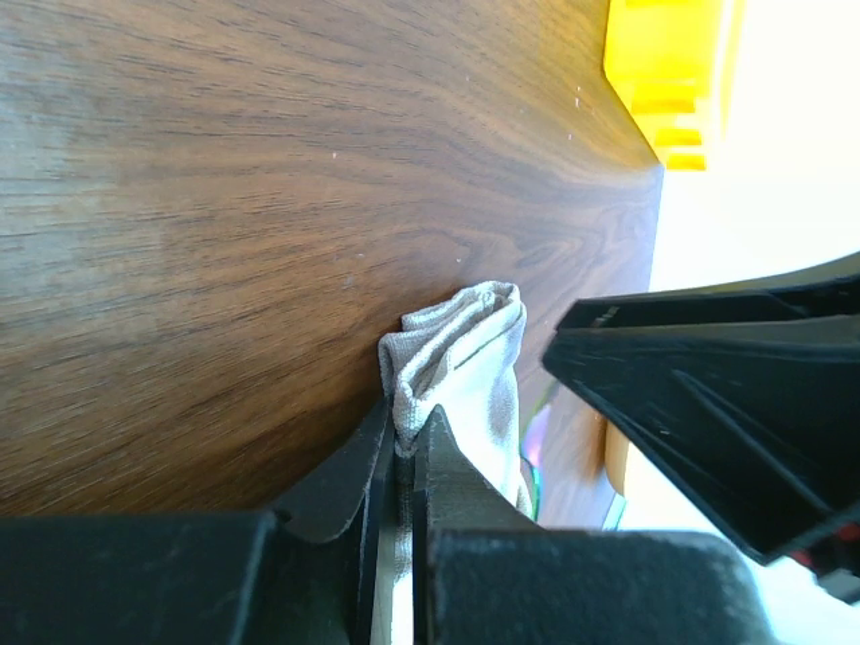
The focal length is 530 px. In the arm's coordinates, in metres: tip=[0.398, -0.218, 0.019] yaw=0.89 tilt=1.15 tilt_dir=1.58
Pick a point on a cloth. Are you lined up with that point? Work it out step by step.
Cloth: pixel (454, 350)
Where the gripper would land if lowered vertically: (382, 407)
Gap right in the image ~ 0.002 m
Gap up in the image ~ 0.020 m
Image right, in the arm's axes = (cos(yaw), sin(yaw)) = (cos(0.89), sin(0.89)) = (0.629, 0.777)
Image up, in the arm's axes = (-sin(yaw), cos(yaw)) = (-0.777, 0.629)
Move = gap right * image right + gap up * image up = 0.002 * (0.629, 0.777) + 0.020 * (-0.777, 0.629) = (-0.014, 0.014) m
Goal = tip + move = (0.398, -0.218) + (-0.014, 0.014) = (0.384, -0.204) m
Length of the move = sqrt((-0.014)**2 + 0.014**2) = 0.01980 m
Lined up (within 0.02 m)? 0.01980 < 0.02, so yes
